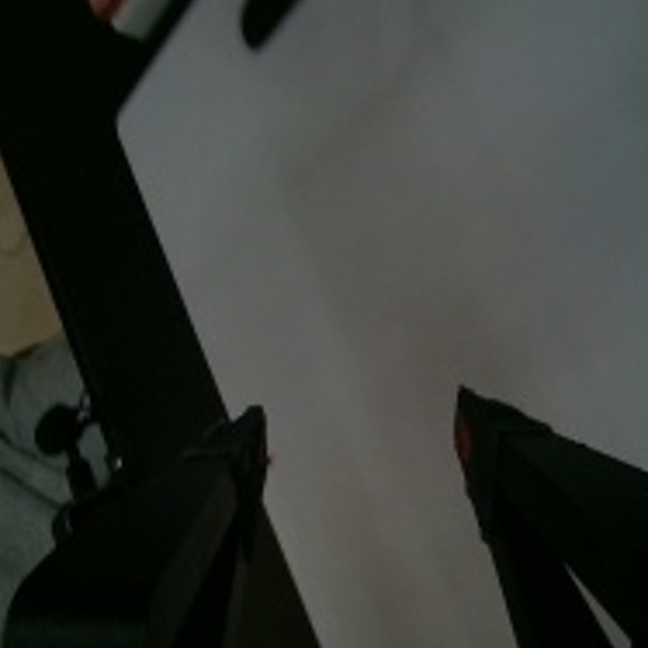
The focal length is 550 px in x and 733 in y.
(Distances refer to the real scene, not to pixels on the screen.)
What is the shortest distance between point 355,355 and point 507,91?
0.115m

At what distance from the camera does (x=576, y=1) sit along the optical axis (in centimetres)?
22.1

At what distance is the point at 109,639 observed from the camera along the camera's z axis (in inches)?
2.72

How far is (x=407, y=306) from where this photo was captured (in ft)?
0.856

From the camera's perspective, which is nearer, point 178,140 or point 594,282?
point 594,282

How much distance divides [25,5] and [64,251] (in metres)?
0.127

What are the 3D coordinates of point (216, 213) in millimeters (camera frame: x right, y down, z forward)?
(-61, -47, 312)

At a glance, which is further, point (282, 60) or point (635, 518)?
point (282, 60)

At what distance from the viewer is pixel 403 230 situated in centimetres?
26.0

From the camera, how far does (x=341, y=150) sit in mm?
274

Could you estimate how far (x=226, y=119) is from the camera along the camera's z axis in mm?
305

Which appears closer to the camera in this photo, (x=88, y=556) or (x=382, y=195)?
(x=88, y=556)

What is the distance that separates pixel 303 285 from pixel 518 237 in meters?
0.109

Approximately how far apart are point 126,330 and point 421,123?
0.692 feet

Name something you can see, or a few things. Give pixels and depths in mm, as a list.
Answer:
- white board (476, 199): 243 mm

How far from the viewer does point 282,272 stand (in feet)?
0.963

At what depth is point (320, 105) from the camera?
0.912 feet

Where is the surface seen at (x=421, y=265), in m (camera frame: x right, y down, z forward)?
(0.046, -0.021, 0.257)
